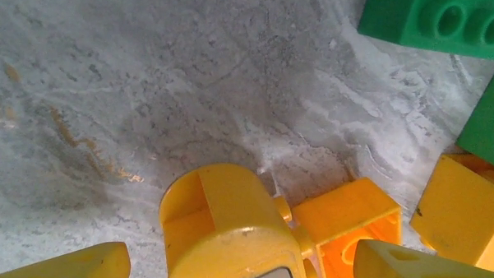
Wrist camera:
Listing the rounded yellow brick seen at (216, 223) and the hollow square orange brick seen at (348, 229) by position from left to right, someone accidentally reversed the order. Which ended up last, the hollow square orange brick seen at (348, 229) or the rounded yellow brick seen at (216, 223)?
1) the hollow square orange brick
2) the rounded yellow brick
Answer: 2)
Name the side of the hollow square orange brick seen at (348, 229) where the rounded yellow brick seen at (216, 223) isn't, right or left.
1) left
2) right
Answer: 2)
